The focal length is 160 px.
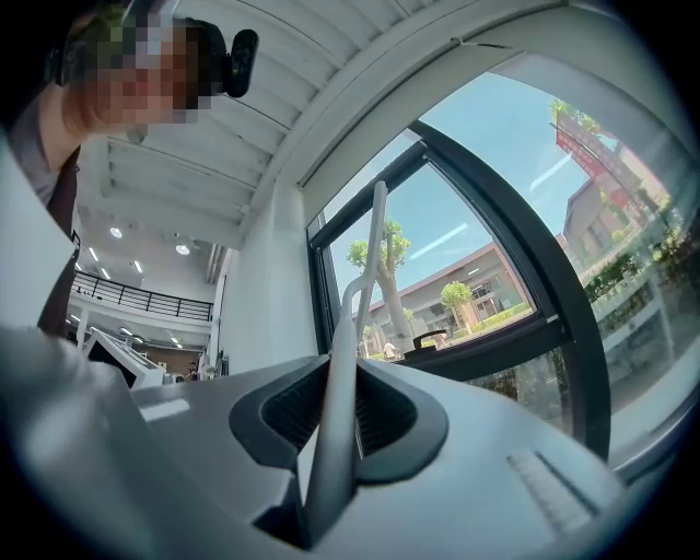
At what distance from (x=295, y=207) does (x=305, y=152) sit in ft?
1.623

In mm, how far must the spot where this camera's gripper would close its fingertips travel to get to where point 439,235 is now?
672

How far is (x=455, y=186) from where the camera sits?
492 mm

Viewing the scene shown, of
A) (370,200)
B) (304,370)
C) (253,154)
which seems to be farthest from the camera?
(253,154)

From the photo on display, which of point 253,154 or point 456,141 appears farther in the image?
point 253,154

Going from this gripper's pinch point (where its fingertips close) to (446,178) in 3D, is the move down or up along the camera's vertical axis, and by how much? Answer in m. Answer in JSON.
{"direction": "up", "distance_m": 0.434}

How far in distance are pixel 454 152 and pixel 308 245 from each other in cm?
94.1

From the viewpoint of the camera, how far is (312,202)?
1.122 metres

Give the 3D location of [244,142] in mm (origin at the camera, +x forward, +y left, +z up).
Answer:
(1092, 913, 1207)

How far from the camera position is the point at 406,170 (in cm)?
66.8

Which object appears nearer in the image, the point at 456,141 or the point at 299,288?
the point at 456,141

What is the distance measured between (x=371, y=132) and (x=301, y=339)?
123.5 cm

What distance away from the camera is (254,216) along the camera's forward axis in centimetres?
159.5

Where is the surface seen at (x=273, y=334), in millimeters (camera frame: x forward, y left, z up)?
(675, 320, -251)

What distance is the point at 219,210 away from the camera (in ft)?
5.174

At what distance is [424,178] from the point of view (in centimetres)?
69.2

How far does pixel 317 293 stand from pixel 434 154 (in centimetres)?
89.8

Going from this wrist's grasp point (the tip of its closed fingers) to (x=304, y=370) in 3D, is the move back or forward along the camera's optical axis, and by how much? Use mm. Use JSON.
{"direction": "back", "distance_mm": 27}

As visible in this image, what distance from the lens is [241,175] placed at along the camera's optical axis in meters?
1.354

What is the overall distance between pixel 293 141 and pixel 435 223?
1.337 metres

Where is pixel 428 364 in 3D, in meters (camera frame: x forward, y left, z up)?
(0.462, -0.262, -0.280)

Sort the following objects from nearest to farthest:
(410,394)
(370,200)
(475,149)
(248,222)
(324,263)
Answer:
(410,394) < (475,149) < (370,200) < (324,263) < (248,222)

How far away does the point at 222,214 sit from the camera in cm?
164.4

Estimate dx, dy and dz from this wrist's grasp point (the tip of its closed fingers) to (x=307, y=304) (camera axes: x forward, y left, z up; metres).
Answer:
(0.771, 0.203, -0.095)

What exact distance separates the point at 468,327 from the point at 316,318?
69.6cm

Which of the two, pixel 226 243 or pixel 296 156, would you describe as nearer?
pixel 296 156

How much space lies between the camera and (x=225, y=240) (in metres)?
1.727
